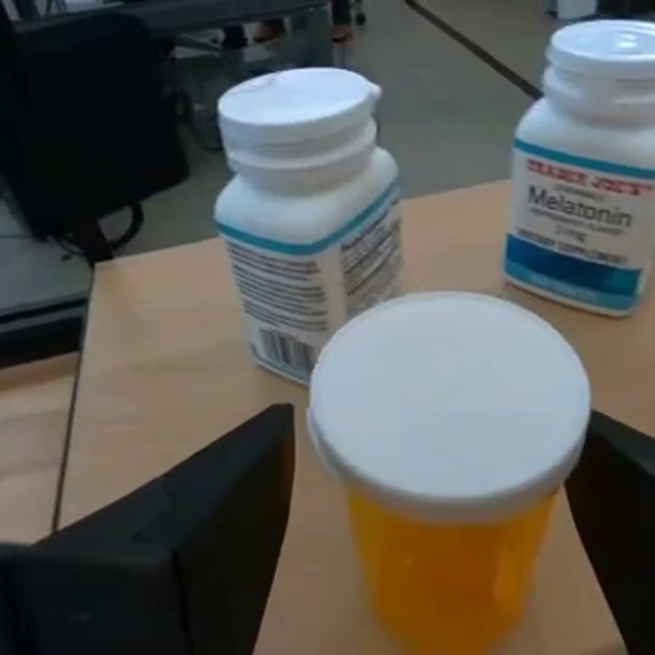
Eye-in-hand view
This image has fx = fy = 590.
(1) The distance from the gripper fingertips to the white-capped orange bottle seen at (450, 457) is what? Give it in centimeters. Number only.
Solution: 2.4
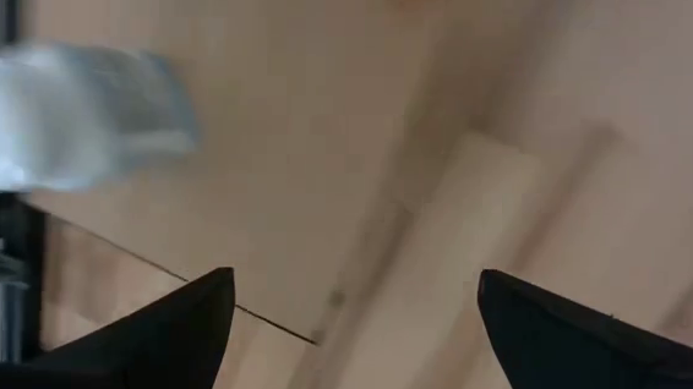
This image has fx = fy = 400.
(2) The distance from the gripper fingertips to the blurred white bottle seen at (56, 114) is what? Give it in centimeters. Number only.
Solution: 12.5
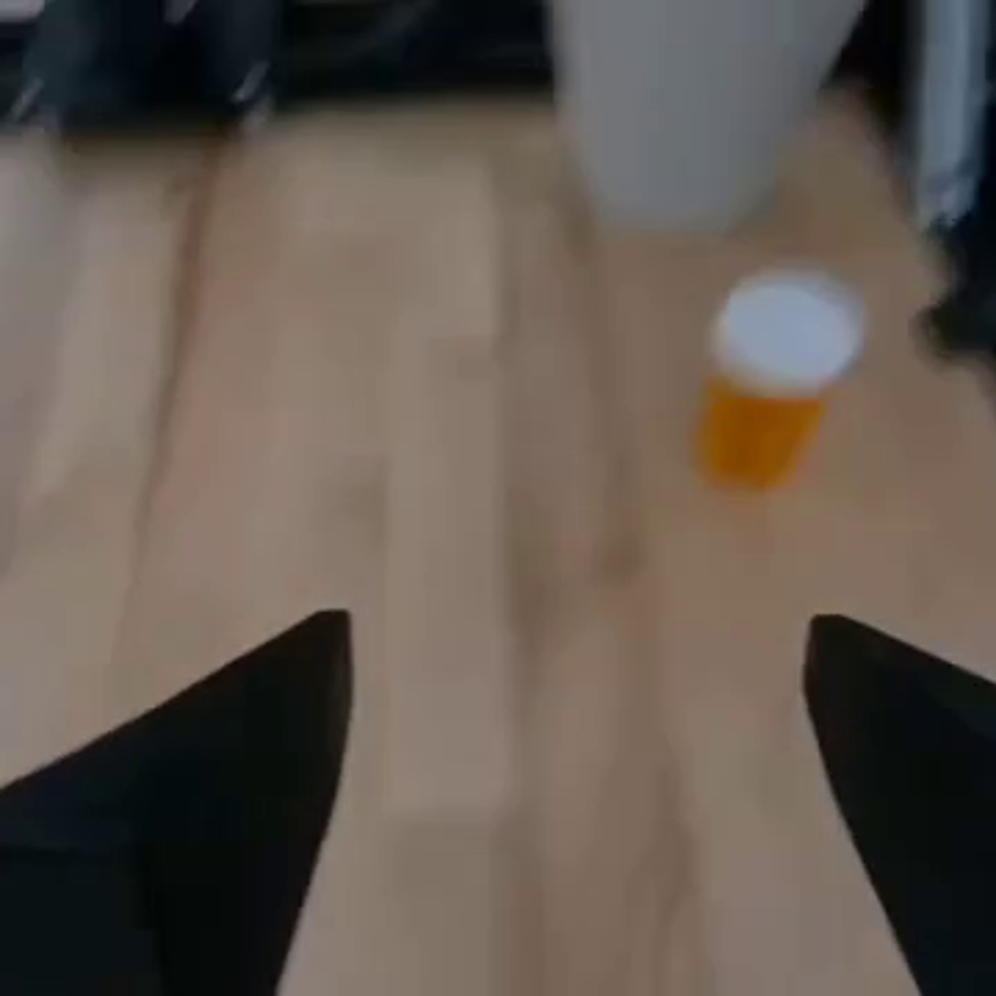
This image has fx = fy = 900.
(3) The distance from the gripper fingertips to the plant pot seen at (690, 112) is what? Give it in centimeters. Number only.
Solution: 29.6
